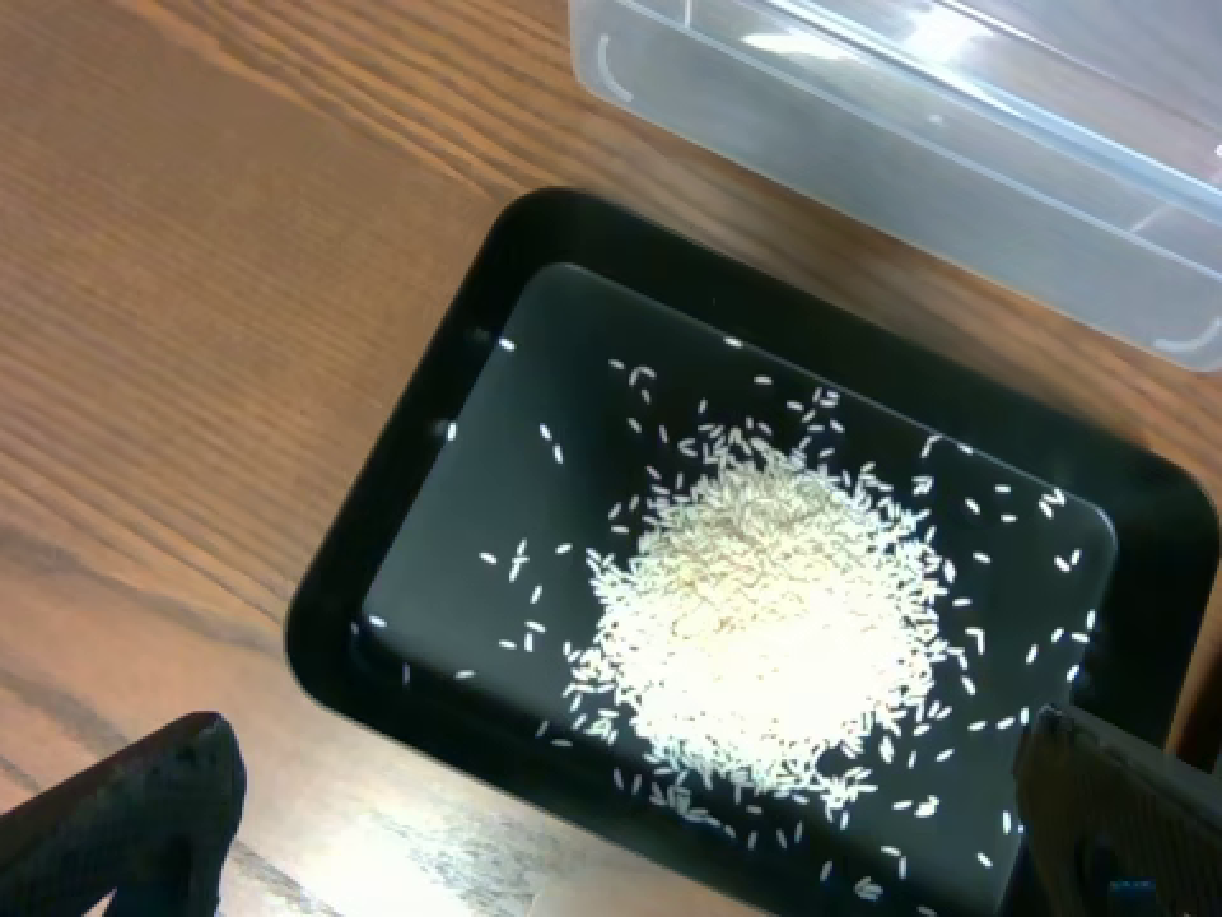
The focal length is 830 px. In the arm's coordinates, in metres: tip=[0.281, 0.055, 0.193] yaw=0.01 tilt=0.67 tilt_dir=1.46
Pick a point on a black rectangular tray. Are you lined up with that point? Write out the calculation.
Black rectangular tray: pixel (589, 289)
Going straight down, the gripper lands at: (572, 675)
Offset right in the picture ~ 0.001 m
Offset up in the picture ~ 0.143 m
Picture right, in the arm's axes = (cos(yaw), sin(yaw)) = (cos(0.01), sin(0.01)) = (1.000, 0.010)
Picture up, in the arm's axes = (-sin(yaw), cos(yaw)) = (-0.010, 1.000)
Move = offset right * picture right + offset up * picture up = 0.001 * (1.000, 0.010) + 0.143 * (-0.010, 1.000) = (0.000, 0.143) m
New position = tip + move = (0.281, 0.055) + (0.000, 0.143) = (0.281, 0.198) m
Length of the move = sqrt(0.000**2 + 0.143**2) = 0.143 m
Lined up (within 0.02 m)? 0.143 >= 0.02, so no
